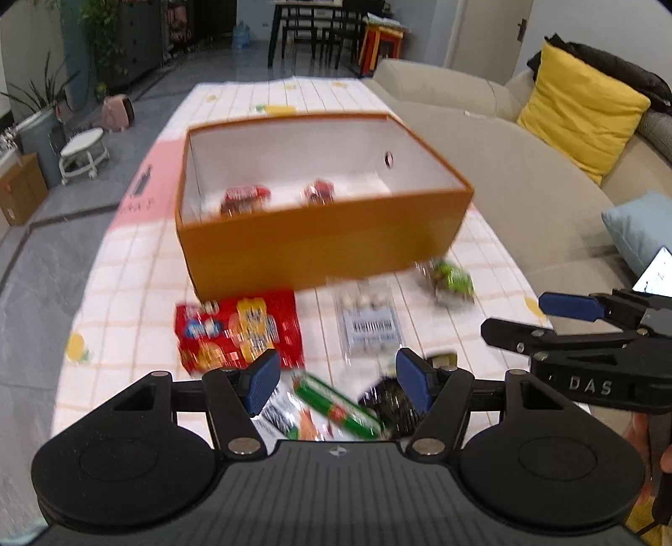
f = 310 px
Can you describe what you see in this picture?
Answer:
Your black gripper is in front of a table with a checked cloth, where several packaged items lie in front of an open box with two small red packets inside, and there is a beige sofa on the right.
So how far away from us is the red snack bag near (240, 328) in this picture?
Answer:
roughly 273 millimeters
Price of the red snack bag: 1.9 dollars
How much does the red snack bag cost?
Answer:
The red snack bag costs 1.9 dollars.
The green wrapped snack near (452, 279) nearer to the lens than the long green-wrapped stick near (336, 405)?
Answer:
no
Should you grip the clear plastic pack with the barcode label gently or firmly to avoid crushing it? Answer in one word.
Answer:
Gently
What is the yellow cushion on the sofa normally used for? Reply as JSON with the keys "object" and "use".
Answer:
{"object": "yellow cushion", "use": "supporting the back or head while sitting or resting"}
